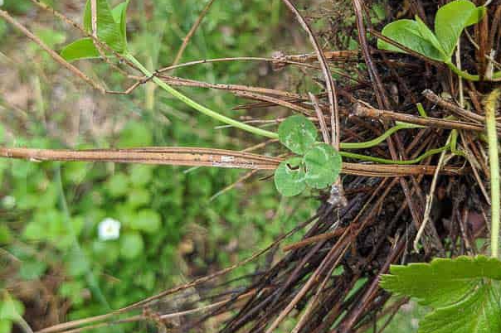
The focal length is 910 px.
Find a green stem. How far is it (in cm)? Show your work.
Position in the image: (494, 171)
Edges: (493, 92), (496, 256)
Size in pixels = √((496 − 493)² + (256 − 92)²) = 164 px
True size ≈ 4.1 cm
Distance from the camera = focal length × true size ÷ size in pixels = 910 × 4.1 ÷ 164 = 22.7 cm
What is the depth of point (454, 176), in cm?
25.0
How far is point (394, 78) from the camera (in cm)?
25.4
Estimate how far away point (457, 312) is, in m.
0.22
